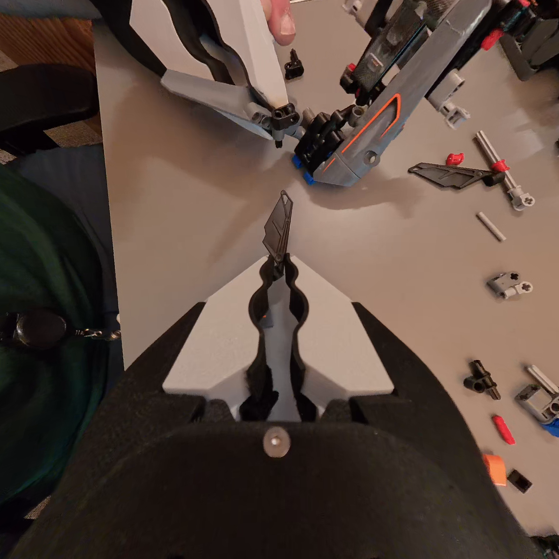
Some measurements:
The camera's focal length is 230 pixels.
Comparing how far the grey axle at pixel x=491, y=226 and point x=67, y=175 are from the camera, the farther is point x=67, y=175.
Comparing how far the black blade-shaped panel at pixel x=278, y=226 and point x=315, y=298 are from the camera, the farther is the black blade-shaped panel at pixel x=278, y=226.
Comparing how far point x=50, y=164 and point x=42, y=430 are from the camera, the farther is point x=50, y=164.
